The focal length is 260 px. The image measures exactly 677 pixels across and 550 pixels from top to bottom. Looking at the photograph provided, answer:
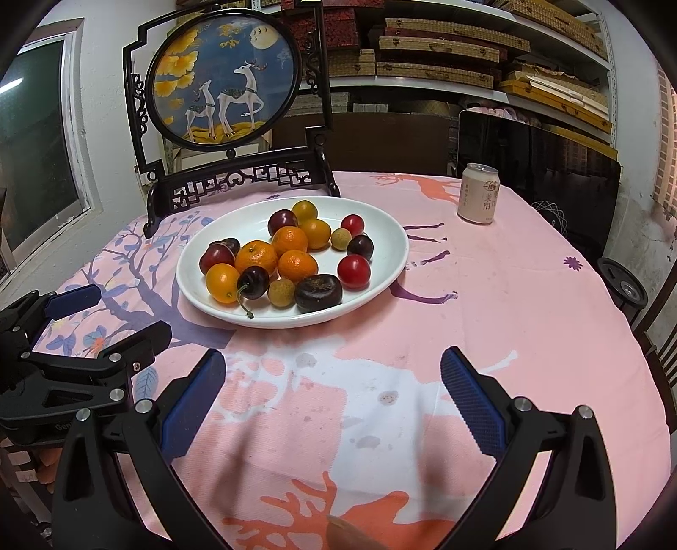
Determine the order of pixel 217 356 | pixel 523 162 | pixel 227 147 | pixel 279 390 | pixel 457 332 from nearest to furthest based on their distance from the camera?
1. pixel 217 356
2. pixel 279 390
3. pixel 457 332
4. pixel 227 147
5. pixel 523 162

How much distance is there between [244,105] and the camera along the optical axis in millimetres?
391

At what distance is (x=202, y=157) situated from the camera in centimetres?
115.8

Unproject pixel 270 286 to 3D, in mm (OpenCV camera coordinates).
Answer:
(-56, 9, 220)

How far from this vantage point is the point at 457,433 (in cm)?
13.3

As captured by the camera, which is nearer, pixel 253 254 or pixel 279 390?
pixel 279 390

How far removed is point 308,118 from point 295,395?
3.925 feet

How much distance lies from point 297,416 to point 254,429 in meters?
0.031

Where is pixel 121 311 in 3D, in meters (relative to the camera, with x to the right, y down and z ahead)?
(-0.262, 0.043, 0.238)

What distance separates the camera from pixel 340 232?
298 mm

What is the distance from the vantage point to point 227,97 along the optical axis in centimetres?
37.1

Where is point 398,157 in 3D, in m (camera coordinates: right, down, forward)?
(0.279, -0.524, 1.043)

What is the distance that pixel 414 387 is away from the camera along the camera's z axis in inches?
6.58

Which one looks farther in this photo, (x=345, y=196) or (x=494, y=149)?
(x=494, y=149)

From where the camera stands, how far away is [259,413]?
0.509ft

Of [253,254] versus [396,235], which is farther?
[396,235]

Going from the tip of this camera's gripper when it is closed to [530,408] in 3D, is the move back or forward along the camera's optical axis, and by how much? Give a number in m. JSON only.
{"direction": "back", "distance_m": 0.072}

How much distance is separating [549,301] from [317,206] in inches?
13.04

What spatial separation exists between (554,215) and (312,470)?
1.313 meters

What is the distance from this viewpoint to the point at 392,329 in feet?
0.701

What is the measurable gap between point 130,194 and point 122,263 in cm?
108.5

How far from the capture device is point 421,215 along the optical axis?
1.277 ft

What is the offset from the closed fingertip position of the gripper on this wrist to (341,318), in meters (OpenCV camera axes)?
(0.004, 0.000, 0.097)

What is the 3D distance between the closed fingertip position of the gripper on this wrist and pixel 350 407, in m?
0.060

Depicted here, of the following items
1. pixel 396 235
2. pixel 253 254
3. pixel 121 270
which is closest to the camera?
pixel 253 254

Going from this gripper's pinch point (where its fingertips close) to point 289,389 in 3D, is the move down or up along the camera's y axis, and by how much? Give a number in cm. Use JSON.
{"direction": "down", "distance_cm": 4.4}

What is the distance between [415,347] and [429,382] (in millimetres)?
35
